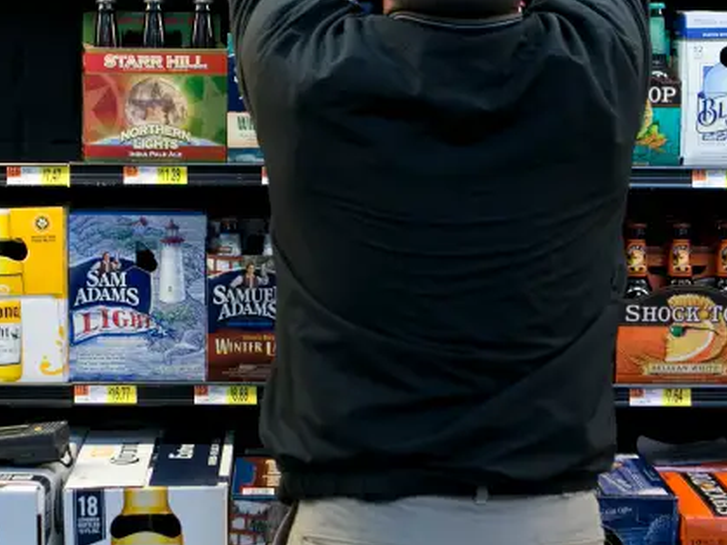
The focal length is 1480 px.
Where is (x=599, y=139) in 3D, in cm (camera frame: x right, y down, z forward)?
(28, -16, 175)

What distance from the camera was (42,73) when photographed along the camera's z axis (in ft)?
12.9

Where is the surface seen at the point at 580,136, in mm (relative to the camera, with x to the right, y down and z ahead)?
(257, -161, 1732)

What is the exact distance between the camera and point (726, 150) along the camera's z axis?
3301 millimetres

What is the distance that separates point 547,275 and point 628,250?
1726 mm

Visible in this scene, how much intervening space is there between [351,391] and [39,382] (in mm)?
1817

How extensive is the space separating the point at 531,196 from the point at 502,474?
1.09 feet

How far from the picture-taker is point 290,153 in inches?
69.3

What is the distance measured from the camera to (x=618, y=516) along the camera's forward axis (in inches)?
127

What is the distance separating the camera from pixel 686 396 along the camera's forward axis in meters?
3.38

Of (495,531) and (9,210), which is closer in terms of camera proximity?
(495,531)

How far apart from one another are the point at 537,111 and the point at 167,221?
1798 mm

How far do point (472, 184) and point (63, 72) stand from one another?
7.99 feet

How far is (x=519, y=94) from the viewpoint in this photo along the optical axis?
5.58 ft

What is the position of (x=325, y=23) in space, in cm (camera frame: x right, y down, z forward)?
(-5, -30, 176)

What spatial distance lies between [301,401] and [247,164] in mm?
1541

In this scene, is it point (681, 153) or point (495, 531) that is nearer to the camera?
point (495, 531)

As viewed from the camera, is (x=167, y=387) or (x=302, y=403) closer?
(x=302, y=403)

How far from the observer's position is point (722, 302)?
3371 mm

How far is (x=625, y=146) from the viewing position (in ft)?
5.90

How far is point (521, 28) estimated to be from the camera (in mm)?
1733
